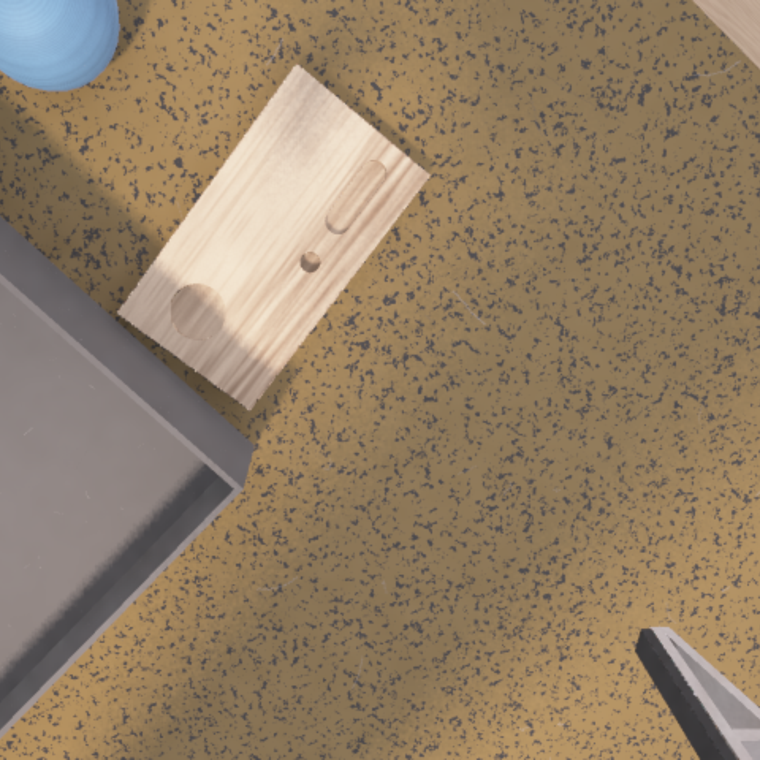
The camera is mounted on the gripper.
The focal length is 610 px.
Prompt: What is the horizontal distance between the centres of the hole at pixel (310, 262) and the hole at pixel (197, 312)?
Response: about 4.7 centimeters

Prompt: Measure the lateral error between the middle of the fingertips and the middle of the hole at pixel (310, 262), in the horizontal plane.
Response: about 6.7 centimeters

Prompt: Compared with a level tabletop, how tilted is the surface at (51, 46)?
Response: about 50°

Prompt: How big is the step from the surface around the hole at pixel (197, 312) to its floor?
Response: about 0.4 centimeters

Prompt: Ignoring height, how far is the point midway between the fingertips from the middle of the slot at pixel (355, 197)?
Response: about 9.3 centimeters

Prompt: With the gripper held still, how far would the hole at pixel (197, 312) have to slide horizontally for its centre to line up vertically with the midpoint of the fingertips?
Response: about 6.3 centimeters

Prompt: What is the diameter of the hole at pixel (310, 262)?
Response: about 0.8 centimeters

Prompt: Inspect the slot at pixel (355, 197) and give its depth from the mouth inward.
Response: about 0.3 centimeters

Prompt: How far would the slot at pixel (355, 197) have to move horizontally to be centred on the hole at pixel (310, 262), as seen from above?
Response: about 3.0 centimeters

